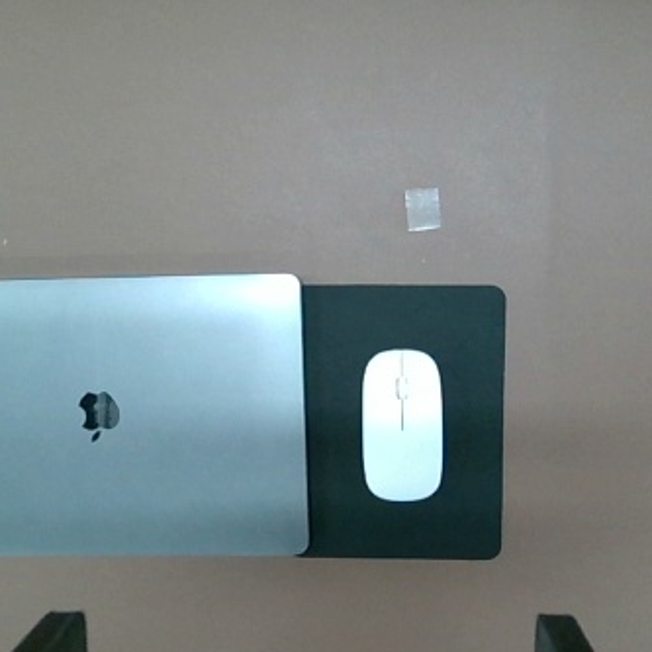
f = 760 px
**Question:** Wider than 4.9 inches? I mean the mouse at (400, 376).
**Answer:** no

**Question:** How long is the mouse at (400, 376) in reality?
**Answer:** Best guess, 4.5 inches.

**Question:** Estimate the distance that separates the laptop at (100, 416) and the mouse at (400, 376).
**Answer:** Around 8.8 inches.

**Question:** Depth of the laptop at (100, 416) from the viewer?
**Answer:** Somewhere near 22.1 inches.

